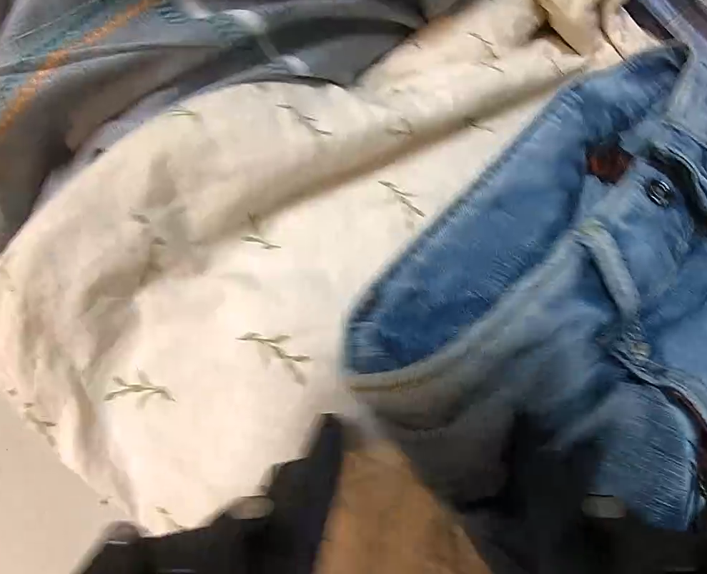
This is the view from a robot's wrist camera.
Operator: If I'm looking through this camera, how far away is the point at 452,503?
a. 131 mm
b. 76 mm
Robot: a
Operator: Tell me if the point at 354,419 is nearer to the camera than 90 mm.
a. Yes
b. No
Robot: b
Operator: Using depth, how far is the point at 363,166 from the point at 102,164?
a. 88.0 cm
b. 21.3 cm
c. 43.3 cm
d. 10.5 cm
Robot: d
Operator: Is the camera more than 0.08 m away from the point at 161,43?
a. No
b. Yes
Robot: b
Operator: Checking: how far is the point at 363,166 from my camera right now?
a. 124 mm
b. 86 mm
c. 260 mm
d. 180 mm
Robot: d
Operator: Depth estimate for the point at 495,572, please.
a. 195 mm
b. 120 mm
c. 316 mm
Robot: b
